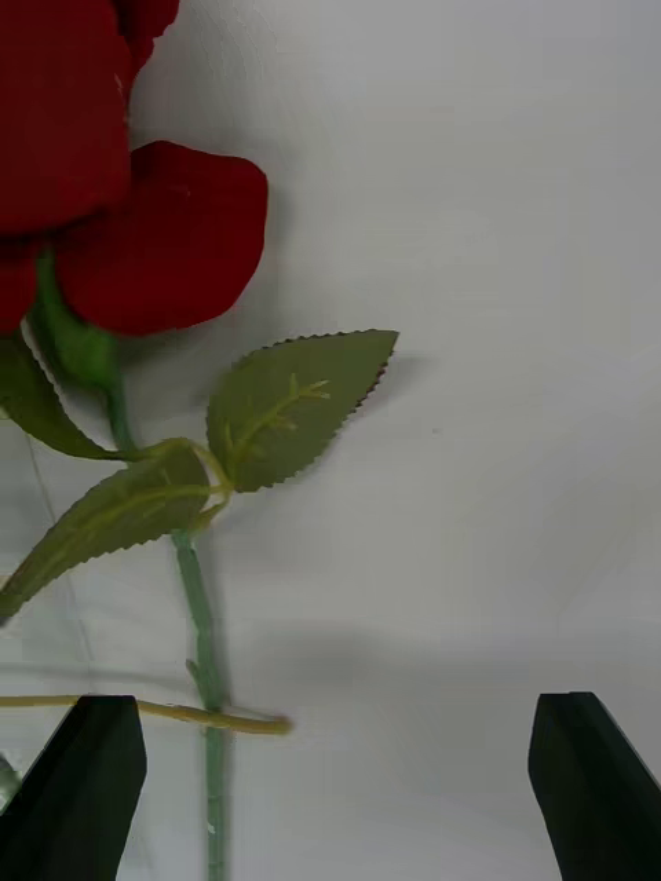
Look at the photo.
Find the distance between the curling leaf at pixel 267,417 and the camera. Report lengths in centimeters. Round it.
13 cm

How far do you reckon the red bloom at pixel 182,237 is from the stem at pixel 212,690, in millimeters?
136 mm

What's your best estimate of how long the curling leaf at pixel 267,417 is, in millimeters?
51 mm

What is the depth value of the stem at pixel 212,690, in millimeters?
172 mm

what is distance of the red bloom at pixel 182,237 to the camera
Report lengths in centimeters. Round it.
11 cm

